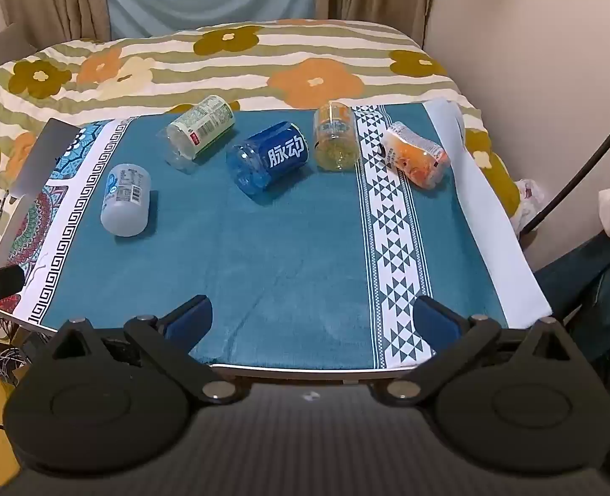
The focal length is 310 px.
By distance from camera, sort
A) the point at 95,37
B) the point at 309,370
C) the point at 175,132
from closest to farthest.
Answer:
the point at 309,370 < the point at 175,132 < the point at 95,37

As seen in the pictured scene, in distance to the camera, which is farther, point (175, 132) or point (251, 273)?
point (175, 132)

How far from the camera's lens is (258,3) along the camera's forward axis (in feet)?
4.034

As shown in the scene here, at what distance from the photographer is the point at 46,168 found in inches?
22.91

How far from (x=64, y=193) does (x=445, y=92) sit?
0.946 meters

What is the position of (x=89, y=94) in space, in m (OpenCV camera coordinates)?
(-0.821, -0.556, 0.873)

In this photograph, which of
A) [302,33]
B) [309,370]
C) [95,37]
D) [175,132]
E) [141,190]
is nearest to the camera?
[309,370]

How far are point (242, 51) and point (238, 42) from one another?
74 mm

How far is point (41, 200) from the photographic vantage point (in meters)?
0.379

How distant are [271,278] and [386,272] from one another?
123mm

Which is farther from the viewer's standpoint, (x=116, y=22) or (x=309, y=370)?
(x=116, y=22)

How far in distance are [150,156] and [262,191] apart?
0.202 meters

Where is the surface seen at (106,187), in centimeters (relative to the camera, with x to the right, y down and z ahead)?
(-24.6, -7.0, 32.7)

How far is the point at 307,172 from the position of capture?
0.405 meters

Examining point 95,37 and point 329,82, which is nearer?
point 329,82

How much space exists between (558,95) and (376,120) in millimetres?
589

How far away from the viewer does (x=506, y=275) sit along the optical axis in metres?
0.263

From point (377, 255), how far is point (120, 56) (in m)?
1.312

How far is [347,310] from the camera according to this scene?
312mm

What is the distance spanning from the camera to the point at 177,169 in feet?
1.348

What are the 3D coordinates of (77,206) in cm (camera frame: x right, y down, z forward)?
(-34.2, -5.5, 37.9)

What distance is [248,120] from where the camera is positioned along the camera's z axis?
464mm

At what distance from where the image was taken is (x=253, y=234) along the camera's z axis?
357mm
